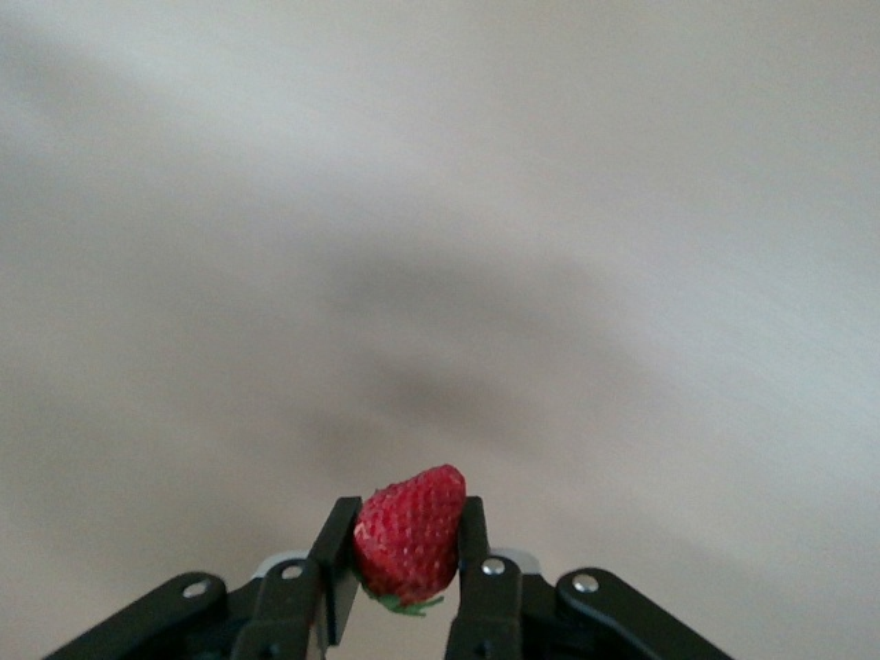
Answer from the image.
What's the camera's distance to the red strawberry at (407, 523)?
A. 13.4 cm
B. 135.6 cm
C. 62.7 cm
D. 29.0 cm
A
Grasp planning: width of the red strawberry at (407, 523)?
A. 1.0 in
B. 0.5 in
A
